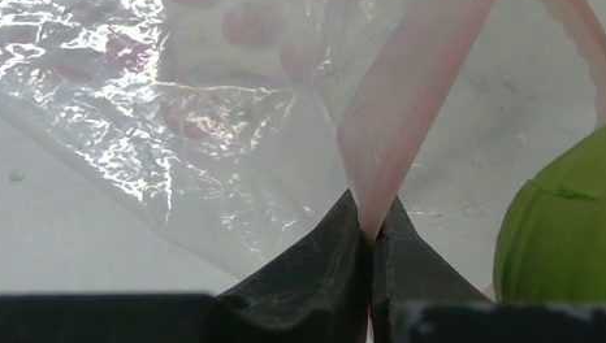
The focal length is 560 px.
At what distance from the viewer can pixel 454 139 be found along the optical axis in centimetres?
31.6

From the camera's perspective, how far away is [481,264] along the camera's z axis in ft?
1.077

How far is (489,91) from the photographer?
0.308m

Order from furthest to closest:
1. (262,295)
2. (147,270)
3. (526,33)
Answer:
(147,270) > (526,33) > (262,295)

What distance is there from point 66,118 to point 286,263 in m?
0.279

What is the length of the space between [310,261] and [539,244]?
0.048 meters

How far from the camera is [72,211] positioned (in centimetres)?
35.1

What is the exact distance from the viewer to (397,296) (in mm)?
76

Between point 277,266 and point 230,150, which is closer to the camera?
point 277,266

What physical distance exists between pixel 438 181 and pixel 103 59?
0.656 ft

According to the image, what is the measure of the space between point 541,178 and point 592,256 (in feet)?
0.077

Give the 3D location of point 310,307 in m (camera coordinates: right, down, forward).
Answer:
(0.001, 0.017, 0.072)

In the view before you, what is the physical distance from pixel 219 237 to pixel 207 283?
0.030 m

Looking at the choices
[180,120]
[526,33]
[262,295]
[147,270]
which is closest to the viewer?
[262,295]

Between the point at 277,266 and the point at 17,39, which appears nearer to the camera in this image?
the point at 277,266

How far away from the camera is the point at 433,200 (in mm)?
324

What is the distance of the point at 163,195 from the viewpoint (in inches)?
13.42

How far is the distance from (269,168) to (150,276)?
3.85 inches

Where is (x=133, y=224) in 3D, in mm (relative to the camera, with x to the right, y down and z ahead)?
(-96, 30, 348)

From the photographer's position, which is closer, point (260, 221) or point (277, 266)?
point (277, 266)

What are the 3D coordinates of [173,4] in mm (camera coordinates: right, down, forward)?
(-69, -91, 314)

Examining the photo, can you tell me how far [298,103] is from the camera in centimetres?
31.7

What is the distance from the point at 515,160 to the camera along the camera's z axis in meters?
0.314
